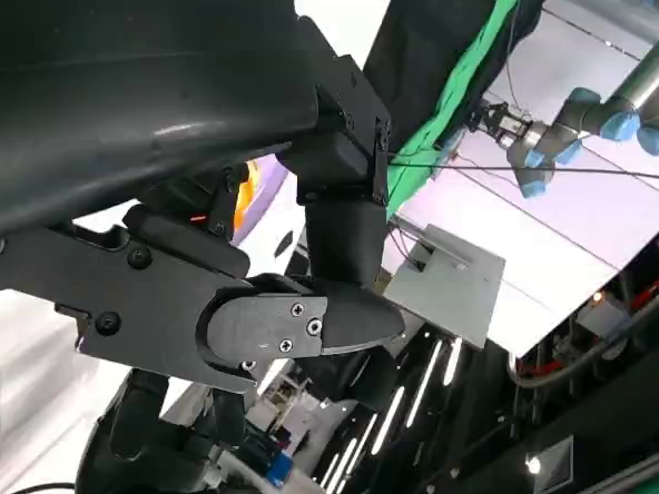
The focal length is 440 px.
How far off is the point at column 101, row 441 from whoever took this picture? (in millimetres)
That's 266 millimetres.

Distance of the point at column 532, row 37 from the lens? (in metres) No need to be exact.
Estimated at 1.86 metres.

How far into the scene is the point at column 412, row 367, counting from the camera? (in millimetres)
Roughly 6144 millimetres.

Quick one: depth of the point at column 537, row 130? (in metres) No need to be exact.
Somewhere near 1.16 metres.

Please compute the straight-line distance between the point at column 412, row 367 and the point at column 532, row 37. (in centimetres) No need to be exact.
502 centimetres or so.

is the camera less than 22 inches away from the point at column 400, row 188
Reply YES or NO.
NO

